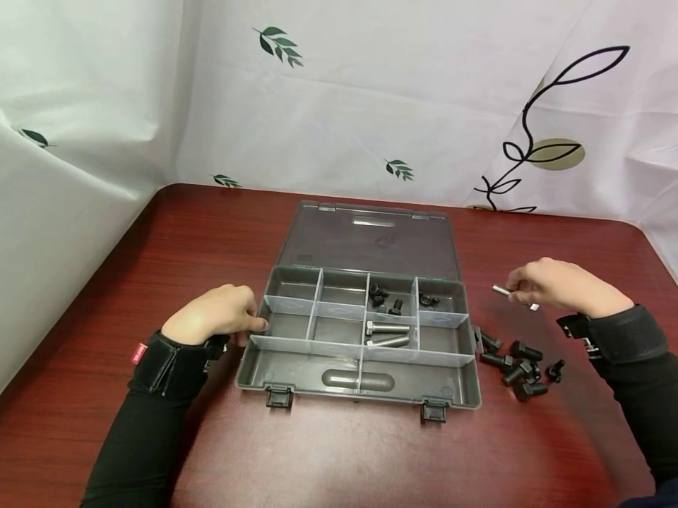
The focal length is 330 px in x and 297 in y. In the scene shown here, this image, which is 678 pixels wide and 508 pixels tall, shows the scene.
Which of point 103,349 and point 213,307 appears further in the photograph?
point 103,349

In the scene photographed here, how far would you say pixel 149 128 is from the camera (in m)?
0.483

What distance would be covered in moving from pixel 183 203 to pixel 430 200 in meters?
0.492

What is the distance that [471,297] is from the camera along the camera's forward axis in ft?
1.804

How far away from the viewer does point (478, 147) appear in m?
0.529

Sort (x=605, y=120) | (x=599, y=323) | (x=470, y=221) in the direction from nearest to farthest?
(x=599, y=323), (x=605, y=120), (x=470, y=221)

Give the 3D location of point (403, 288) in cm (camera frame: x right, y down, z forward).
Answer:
(10.7, 6.3, 53.6)

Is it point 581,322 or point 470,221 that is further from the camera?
point 470,221

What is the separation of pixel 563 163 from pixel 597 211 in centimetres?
16.2

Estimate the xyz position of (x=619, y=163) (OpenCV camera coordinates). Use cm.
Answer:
(46.9, -16.8, 51.4)

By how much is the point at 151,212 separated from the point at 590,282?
0.718 metres

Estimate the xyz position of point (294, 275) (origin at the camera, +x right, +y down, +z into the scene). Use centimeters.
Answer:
(-6.9, 3.8, 52.3)

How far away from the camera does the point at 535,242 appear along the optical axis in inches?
24.46

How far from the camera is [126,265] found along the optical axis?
56.4cm

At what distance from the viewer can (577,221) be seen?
64.2cm

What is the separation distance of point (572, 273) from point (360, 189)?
41.1 cm

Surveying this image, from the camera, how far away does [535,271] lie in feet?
1.248

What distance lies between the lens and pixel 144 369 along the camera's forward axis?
33.5cm

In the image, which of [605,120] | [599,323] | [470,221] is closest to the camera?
[599,323]

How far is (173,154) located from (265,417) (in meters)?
0.521

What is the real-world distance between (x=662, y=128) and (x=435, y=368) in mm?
522

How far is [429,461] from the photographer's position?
38.1 centimetres

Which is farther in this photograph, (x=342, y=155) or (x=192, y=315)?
(x=342, y=155)
